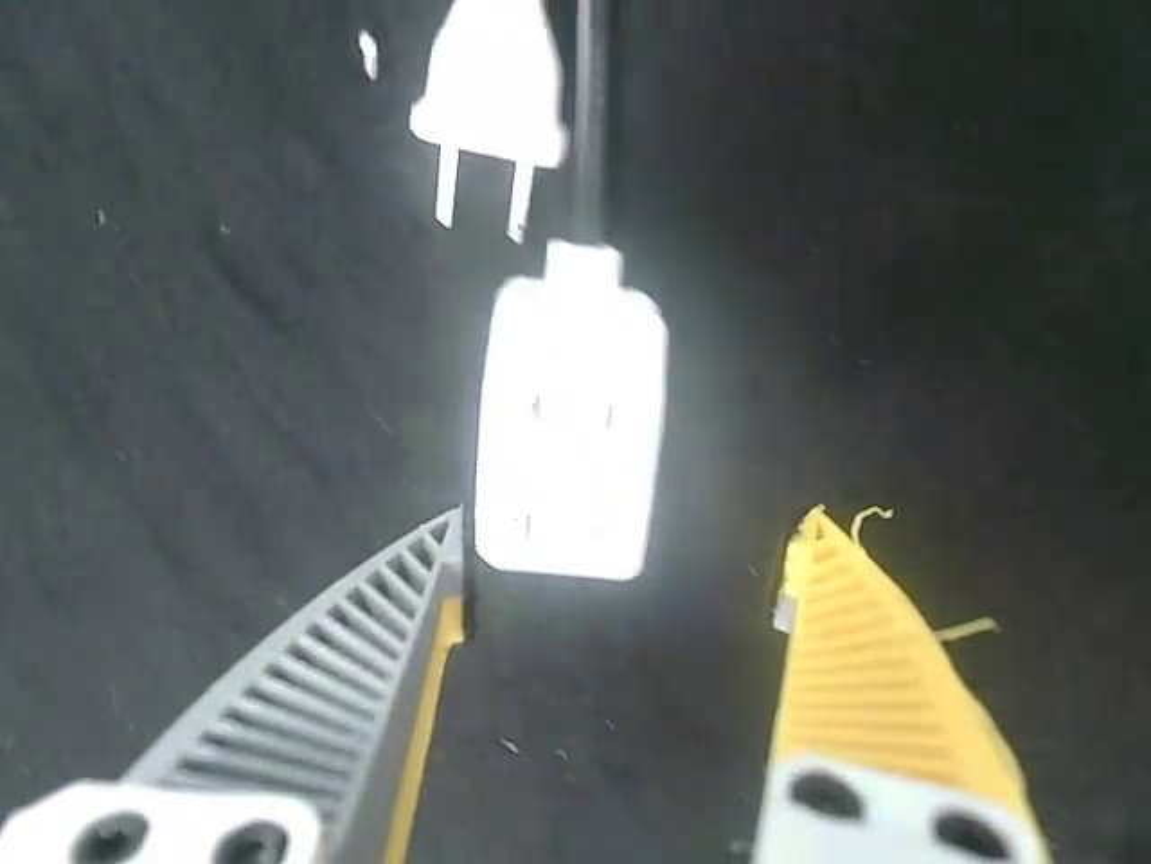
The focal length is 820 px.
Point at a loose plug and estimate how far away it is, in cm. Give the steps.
Location: (490, 87)
Endpoints: (410, 121), (560, 121)
Span in the image = 560 - 410 = 150 px
Physical span ≈ 2.3 cm
Depth = focal length · physical span / span in the image = 820 · 2.3 / 150 = 12.6 cm
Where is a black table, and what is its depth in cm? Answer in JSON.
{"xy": [218, 359], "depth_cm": 15.4}
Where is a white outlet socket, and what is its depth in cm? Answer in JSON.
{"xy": [567, 434], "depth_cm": 13.3}
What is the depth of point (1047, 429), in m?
0.150
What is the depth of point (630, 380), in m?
0.130
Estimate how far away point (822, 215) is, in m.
0.139
